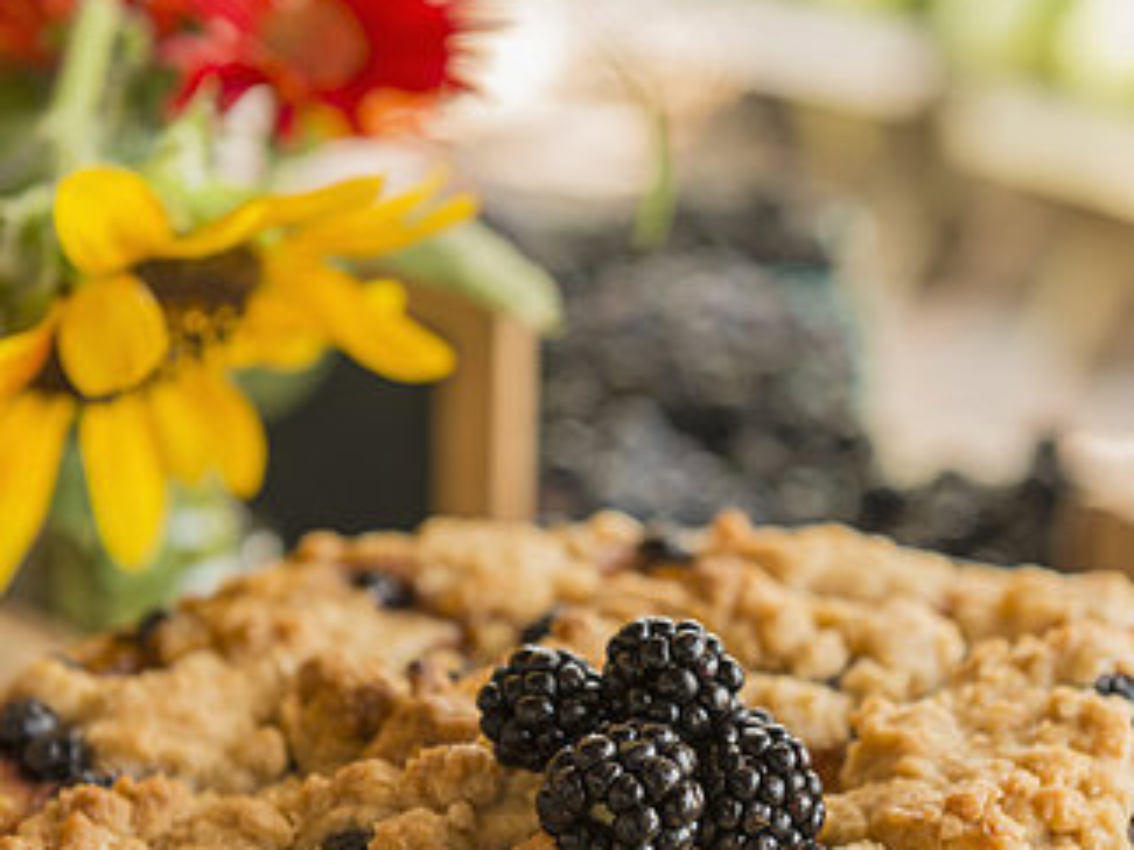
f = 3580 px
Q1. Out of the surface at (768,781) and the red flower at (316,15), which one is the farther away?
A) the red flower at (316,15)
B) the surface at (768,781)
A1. A

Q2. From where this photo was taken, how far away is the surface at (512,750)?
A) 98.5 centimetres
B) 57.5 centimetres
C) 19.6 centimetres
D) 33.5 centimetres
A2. B

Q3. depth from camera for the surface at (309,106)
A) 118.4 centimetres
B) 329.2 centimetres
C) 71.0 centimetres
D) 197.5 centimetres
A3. C

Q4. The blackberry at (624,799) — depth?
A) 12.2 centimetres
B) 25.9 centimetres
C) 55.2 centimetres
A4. C

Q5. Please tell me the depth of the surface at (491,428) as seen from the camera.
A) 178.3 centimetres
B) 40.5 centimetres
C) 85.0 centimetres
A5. C

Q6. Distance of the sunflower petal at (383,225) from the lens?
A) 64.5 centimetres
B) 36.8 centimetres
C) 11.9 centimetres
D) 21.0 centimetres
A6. A

